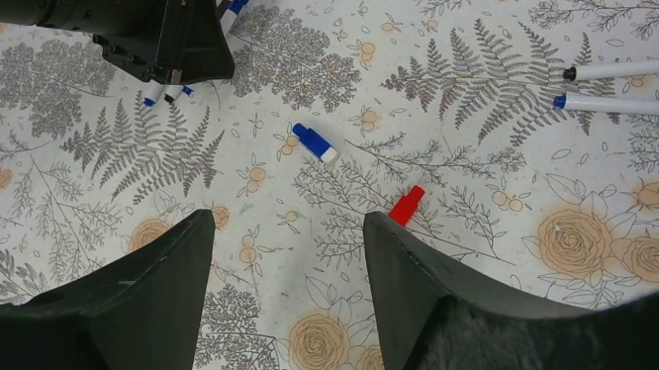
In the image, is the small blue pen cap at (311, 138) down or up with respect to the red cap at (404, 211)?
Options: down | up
up
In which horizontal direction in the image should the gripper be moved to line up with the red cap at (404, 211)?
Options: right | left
right
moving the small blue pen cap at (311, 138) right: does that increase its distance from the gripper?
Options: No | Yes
Yes
